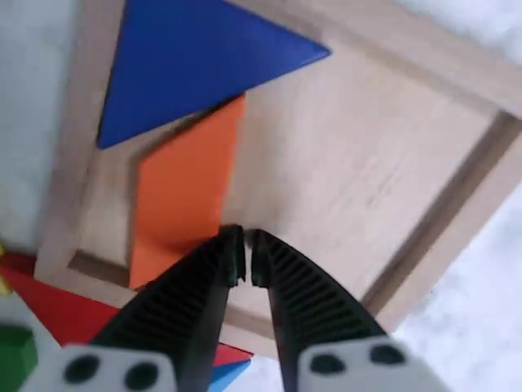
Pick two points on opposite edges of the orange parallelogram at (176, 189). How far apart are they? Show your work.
Actual size ≈ 2.7 cm
Opposite edges: (136, 181), (222, 198)
Size in the image = √((222 - 136)² + (198 - 181)²) = 88 px
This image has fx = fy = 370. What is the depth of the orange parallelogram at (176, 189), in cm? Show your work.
Depth = focal length × actual size / size in the image = 370 × 2.7 / 88 = 11.4 cm
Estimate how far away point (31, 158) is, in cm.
11.6
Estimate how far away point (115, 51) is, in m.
0.099
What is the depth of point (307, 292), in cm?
9.7
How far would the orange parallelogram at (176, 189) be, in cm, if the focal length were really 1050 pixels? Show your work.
Depth = focal length × actual size / size in the image = 1050 × 2.7 / 88 = 32.2 cm
